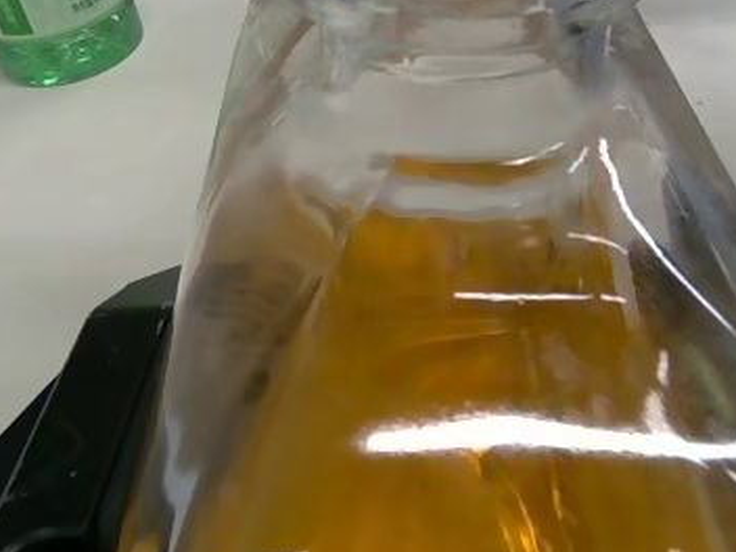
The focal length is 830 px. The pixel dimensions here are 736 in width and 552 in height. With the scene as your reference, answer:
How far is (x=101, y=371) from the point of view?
0.213 feet

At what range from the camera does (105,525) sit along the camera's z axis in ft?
0.192

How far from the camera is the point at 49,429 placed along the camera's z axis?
0.203 feet

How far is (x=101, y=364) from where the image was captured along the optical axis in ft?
0.214

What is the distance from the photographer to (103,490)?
5.9 centimetres

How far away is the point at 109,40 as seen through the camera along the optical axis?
13.16 inches

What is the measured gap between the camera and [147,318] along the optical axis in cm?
6.9
